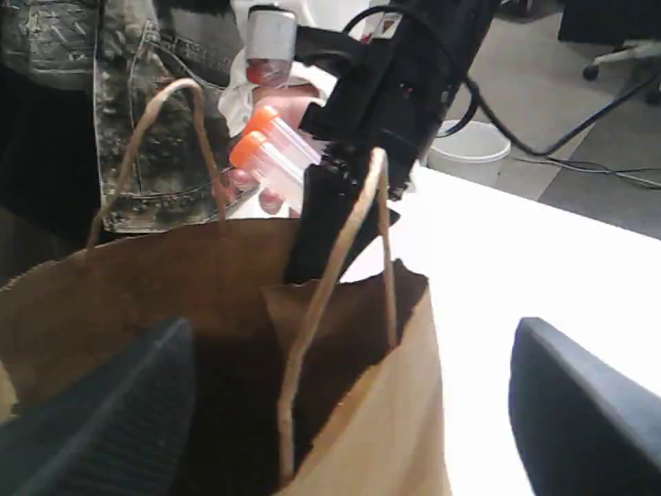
For pixel <21, 213> and pixel <465, 392>, which is farther from the camera?
A. pixel <465, 392>
B. pixel <21, 213>
=> B
Give me the depth of pixel <35, 252>.
A. 794 millimeters
B. 510 millimeters
C. 1927 millimeters
D. 1237 millimeters
=> A
Okay, pixel <513, 102> versus pixel <232, 303>: which one's closer to the camera?
A. pixel <513, 102>
B. pixel <232, 303>
=> B
Quick one: depth of pixel <652, 367>?
A. 290 millimeters
B. 145 millimeters
C. 1164 millimeters
D. 581 millimeters
=> D
Say the depth of pixel <29, 357>.
A. 136 millimeters
B. 281 millimeters
=> B
